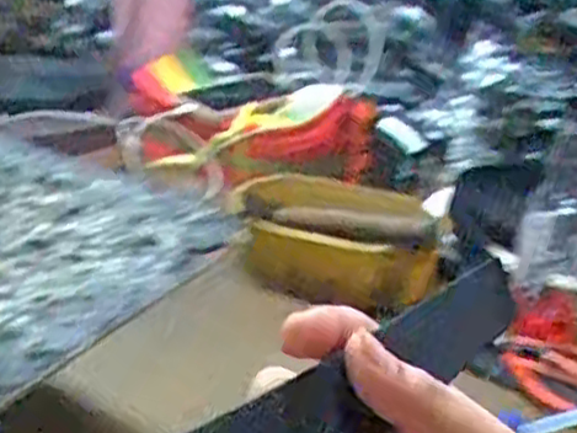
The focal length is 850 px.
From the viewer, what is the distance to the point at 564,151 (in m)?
0.932

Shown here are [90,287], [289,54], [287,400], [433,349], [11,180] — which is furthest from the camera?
[289,54]

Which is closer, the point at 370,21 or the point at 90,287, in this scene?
the point at 90,287

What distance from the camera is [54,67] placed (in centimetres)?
106.3

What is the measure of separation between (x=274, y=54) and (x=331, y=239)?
392 mm

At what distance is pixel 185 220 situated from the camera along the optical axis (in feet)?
1.555

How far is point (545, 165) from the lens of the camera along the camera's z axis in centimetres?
94.1

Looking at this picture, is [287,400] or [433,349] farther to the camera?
[433,349]

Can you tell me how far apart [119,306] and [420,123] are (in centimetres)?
61.2

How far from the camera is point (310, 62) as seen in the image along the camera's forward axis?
100.9 centimetres

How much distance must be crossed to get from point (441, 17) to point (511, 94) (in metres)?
0.114

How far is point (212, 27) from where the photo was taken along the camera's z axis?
1.030 m

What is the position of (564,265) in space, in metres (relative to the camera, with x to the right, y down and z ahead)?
(0.226, 0.040, 0.695)

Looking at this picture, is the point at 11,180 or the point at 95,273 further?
the point at 11,180

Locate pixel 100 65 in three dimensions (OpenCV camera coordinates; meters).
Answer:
(-0.215, -0.172, 0.971)

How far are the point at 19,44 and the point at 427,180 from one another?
0.556 metres

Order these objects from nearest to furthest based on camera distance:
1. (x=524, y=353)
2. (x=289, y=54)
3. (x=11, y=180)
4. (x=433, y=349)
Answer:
1. (x=11, y=180)
2. (x=524, y=353)
3. (x=433, y=349)
4. (x=289, y=54)

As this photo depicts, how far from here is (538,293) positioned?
0.709 m

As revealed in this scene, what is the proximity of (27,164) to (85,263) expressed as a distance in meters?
0.124

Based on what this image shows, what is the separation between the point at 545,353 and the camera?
0.659 m

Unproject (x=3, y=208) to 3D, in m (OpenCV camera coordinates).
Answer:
(-0.158, -0.004, 0.473)

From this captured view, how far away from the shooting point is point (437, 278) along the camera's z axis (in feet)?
2.290

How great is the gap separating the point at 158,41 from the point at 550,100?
1.422 feet
